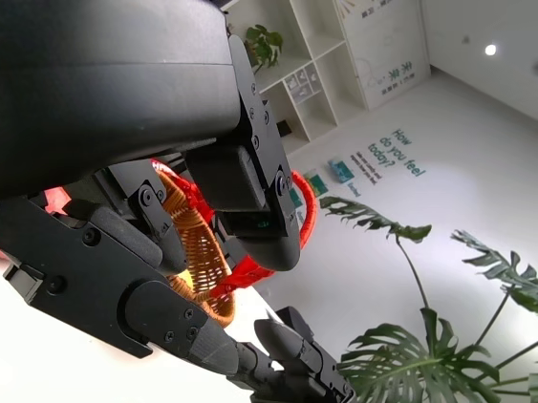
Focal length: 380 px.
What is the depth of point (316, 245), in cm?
323.0
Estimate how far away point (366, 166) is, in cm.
346.6
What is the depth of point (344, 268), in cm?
296.5
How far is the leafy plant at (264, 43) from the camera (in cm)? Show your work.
Actual size: about 40.8 cm
Edges: (257, 24), (272, 65)
Size in pixels = sqrt((272 - 257)^2 + (65 - 24)^2) = 44 px
Distance = focal length * actual size / size in pixels = 380 * 40.8 / 44 = 352.4 cm
